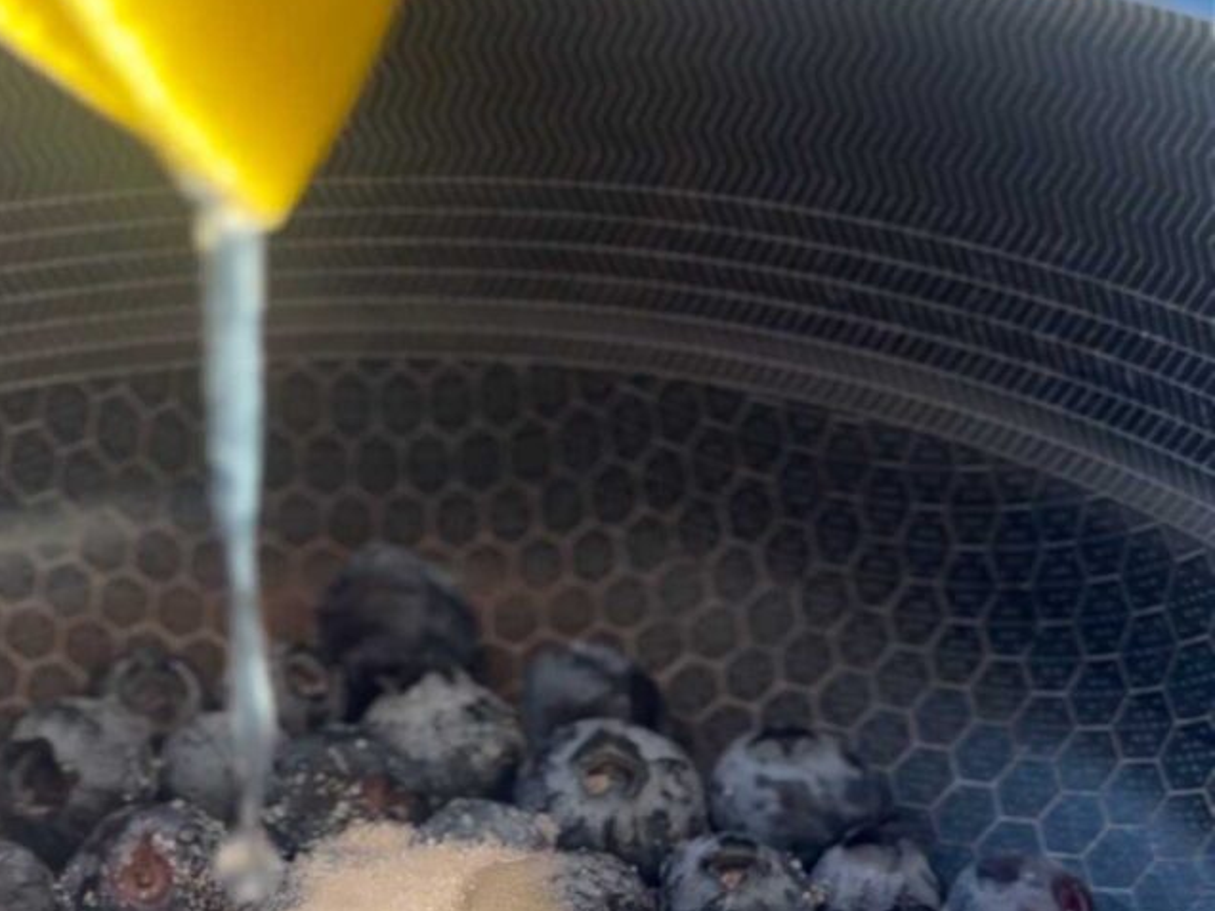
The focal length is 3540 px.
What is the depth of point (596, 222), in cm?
34.1
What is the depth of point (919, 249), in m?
0.330
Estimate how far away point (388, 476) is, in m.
0.352
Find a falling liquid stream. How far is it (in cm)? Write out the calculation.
Location: (239, 514)
Edge pixels: (228, 203), (251, 902)
Size in pixels = sqrt((251 - 228)^2 + (902 - 203)^2) = 699 px
Actual size ≈ 5.7 cm
Depth = focal length * actual size / size in pixels = 3540 * 5.7 / 699 = 28.9 cm
